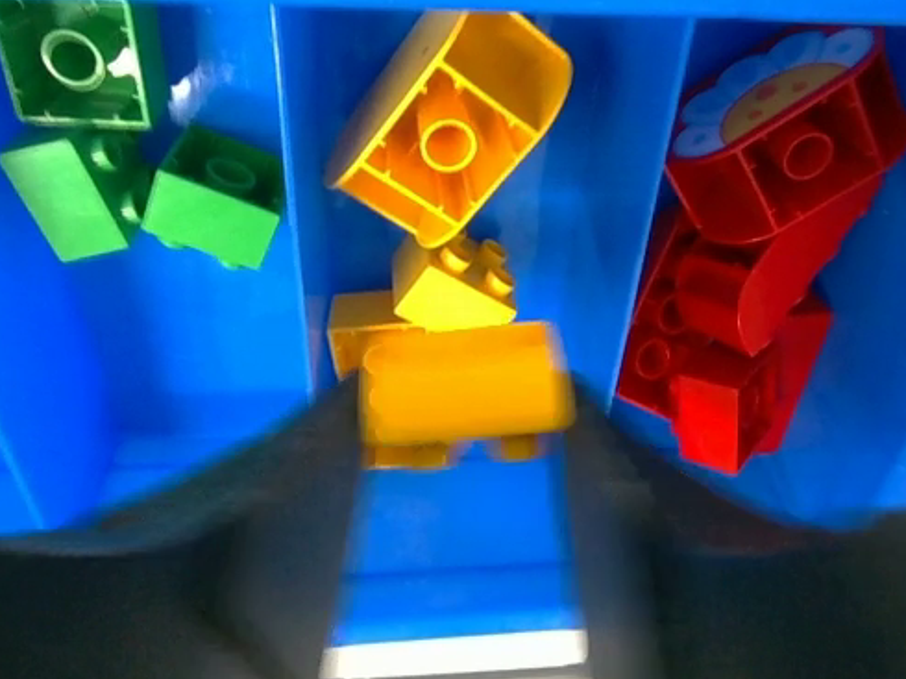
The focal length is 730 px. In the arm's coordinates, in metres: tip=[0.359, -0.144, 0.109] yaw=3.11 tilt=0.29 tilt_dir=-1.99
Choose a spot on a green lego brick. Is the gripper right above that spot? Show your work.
Green lego brick: at (84, 60)
Going straight down, the gripper lands at: (438, 187)
Offset right in the image ≈ -0.086 m
Offset up in the image ≈ 0.048 m
Image right, in the arm's axes = (cos(yaw), sin(yaw)) = (cos(3.11), sin(3.11)) = (-1.000, 0.032)
Image up, in the arm's axes = (-sin(yaw), cos(yaw)) = (-0.032, -1.000)
Move = offset right × image right + offset up × image up = -0.086 × (-1.000, 0.032) + 0.048 × (-0.032, -1.000) = (0.084, -0.051) m
New position = tip + move = (0.359, -0.144) + (0.084, -0.051) = (0.443, -0.195) m
Length of the move = √(0.084² + (-0.051)²) = 0.098 m
Lined up (within 0.02 m)? 0.098 ≥ 0.02, so no
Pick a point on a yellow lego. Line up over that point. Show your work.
Yellow lego: at (453, 285)
Going straight down, the gripper lands at: (438, 187)
Offset right in the image ≈ 0.002 m
Offset up in the image ≈ -0.017 m
Image right, in the arm's axes = (cos(yaw), sin(yaw)) = (cos(3.11), sin(3.11)) = (-1.000, 0.032)
Image up, in the arm's axes = (-sin(yaw), cos(yaw)) = (-0.032, -1.000)
Move = offset right × image right + offset up × image up = 0.002 × (-1.000, 0.032) + (-0.017) × (-0.032, -1.000) = (-0.001, 0.017) m
New position = tip + move = (0.359, -0.144) + (-0.001, 0.017) = (0.358, -0.127) m
Length of the move = √((-0.001)² + 0.017²) = 0.017 m
Lined up already (within 0.02 m)? 0.017 < 0.02, so yes
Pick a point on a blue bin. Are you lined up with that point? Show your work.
Blue bin: at (50, 391)
Going straight down, the gripper lands at: (438, 187)
Offset right in the image ≈ -0.120 m
Offset up in the image ≈ -0.045 m
Image right, in the arm's axes = (cos(yaw), sin(yaw)) = (cos(3.11), sin(3.11)) = (-1.000, 0.032)
Image up, in the arm's axes = (-sin(yaw), cos(yaw)) = (-0.032, -1.000)
Move = offset right × image right + offset up × image up = -0.120 × (-1.000, 0.032) + (-0.045) × (-0.032, -1.000) = (0.121, 0.041) m
New position = tip + move = (0.359, -0.144) + (0.121, 0.041) = (0.480, -0.103) m
Length of the move = √(0.121² + 0.041²) = 0.128 m
Lined up (within 0.02 m)? 0.128 ≥ 0.02, so no
